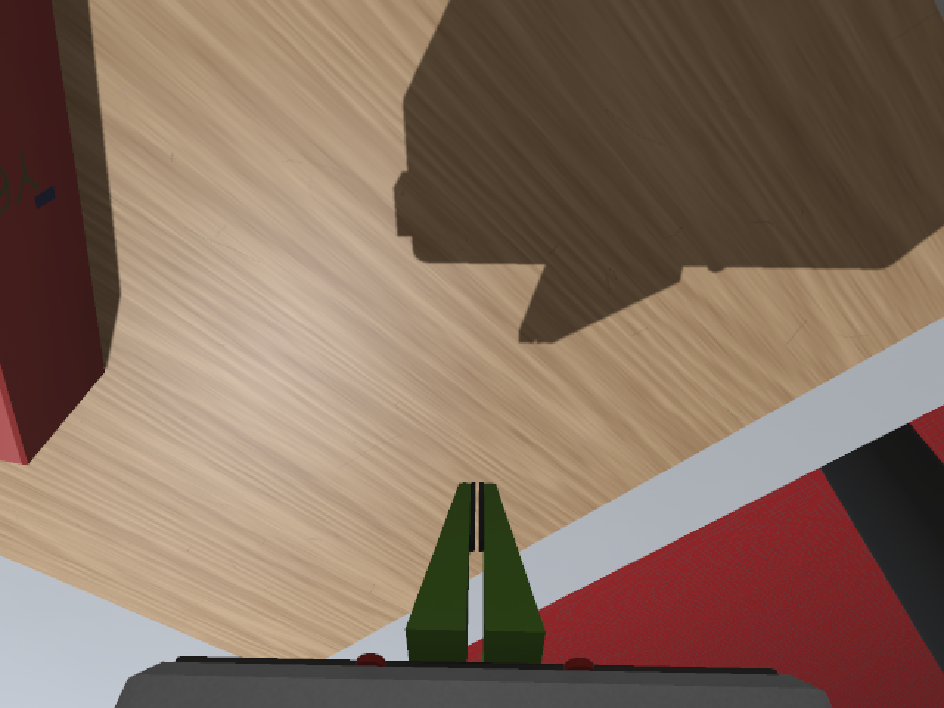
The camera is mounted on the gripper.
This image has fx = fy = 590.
1. Identify whether the point at <359, 272> is left or right of the gripper in the image. Answer in a sentence.
In this image, the point at <359, 272> sits on the gripper's left.
2. What's the camera's distance to the point at <359, 272> in millimeters? No need to be exact. Answer in a sentence.
The camera is separated from the point at <359, 272> by 148 millimetres.
3. Figure out whether the point at <586, 168> lies left or right of the hand. Answer in a sentence.
For alignment with the point at <586, 168>, the direction of travel is right.
4. How much farther forward along the gripper's pointing direction is the point at <359, 301> than the fingertips in millimeters? No need to be exact. Answer in a sentence.
The axial distance from the jaws to the point at <359, 301> is 32 millimetres.
5. How far ahead of the fingertips is the point at <586, 168>, measured along the gripper's pointing direction in millimeters? No need to be exact. Answer in a sentence.
Ignoring sideways offset, the point at <586, 168> is ahead of the fingertips along the approach axis by 31 millimetres.
